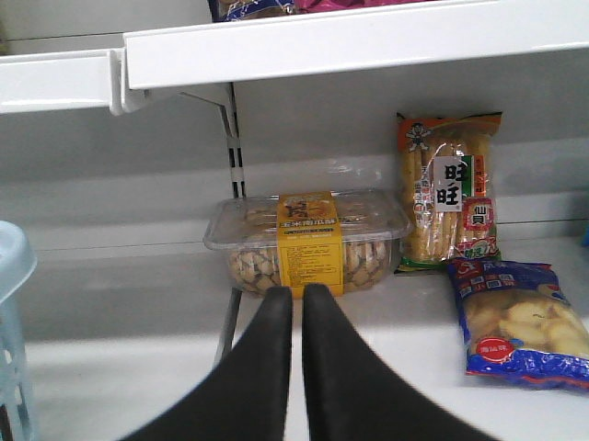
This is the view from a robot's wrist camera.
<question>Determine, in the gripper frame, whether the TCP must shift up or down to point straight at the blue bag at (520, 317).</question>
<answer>down</answer>
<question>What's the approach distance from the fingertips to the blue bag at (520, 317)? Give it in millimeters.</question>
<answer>256</answer>
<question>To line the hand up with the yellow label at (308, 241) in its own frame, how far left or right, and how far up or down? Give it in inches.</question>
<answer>0.7 right / 5.7 down</answer>
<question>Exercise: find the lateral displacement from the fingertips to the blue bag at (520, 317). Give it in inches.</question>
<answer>8.3 right</answer>
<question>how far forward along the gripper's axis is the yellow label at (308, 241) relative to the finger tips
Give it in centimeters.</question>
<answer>35.1</answer>
